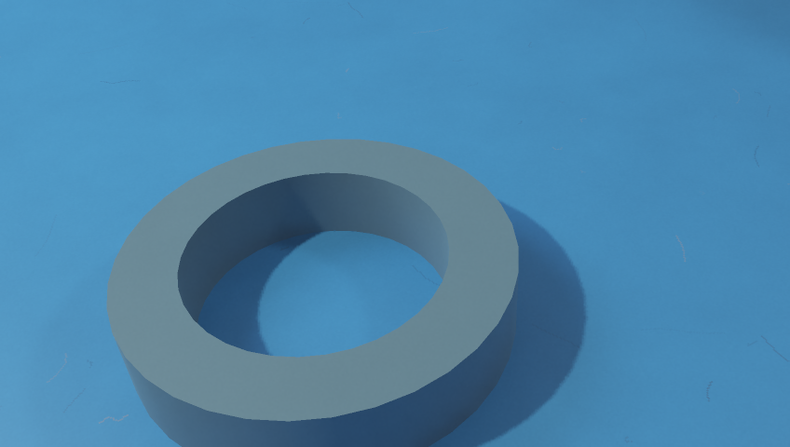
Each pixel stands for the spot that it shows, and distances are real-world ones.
Can you estimate how far the spot at (152, 136) is from the spot at (22, 334)? Answer in a sentence.
I'd say 10.6 cm.
How long would a straight line from the spot at (748, 288) to the spot at (510, 256) be? Tell me briefly.
Looks like 7.6 cm.
The spot at (523, 260): how much farther than the spot at (303, 400)? Tell me briefly.
Roughly 6.7 cm.
Which is the more distant of the spot at (748, 288) and the spot at (152, 136)? Answer in a sentence.
The spot at (152, 136) is deeper.
